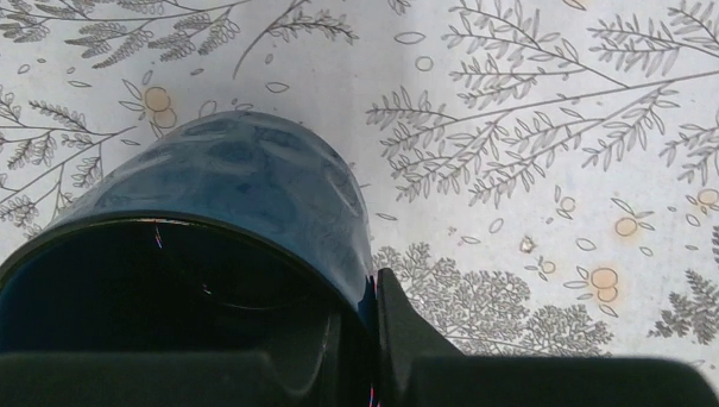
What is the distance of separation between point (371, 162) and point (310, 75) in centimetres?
4.2

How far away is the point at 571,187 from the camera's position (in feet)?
0.678

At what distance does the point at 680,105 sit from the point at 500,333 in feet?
0.389

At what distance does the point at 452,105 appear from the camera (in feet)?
0.664

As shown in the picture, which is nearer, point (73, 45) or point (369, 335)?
point (369, 335)

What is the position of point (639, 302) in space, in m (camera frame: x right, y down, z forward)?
(0.122, 0.043, 0.217)

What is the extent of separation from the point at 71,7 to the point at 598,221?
0.756 feet

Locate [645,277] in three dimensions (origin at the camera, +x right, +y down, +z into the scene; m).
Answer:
(0.123, 0.032, 0.214)

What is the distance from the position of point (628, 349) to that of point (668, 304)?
2.7cm

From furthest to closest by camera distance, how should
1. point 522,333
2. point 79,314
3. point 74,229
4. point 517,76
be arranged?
point 522,333
point 517,76
point 79,314
point 74,229

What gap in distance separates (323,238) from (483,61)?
0.118 meters

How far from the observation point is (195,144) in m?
0.131

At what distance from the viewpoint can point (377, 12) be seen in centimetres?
19.6

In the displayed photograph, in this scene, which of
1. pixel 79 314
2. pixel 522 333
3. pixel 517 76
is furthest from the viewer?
pixel 522 333

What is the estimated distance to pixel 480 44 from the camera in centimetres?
19.5

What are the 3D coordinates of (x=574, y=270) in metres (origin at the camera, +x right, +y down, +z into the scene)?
(0.092, 0.029, 0.216)

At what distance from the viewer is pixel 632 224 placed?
0.684ft

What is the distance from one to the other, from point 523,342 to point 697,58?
13.4 centimetres

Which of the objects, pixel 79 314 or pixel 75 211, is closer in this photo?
pixel 75 211

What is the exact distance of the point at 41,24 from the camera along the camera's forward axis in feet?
0.683

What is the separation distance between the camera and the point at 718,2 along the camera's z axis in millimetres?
184

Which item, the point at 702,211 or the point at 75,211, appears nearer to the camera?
the point at 75,211

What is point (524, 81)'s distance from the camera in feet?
0.648
